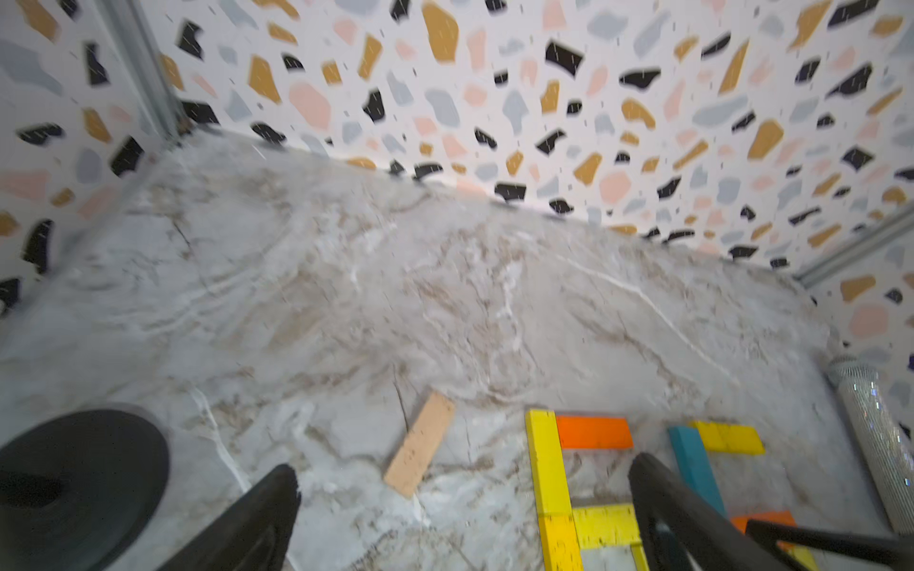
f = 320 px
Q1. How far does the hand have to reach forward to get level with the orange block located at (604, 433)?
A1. 183 mm.

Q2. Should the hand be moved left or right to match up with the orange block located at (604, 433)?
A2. Right.

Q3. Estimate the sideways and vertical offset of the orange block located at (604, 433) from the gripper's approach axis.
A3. Right: 165 mm, then down: 190 mm.

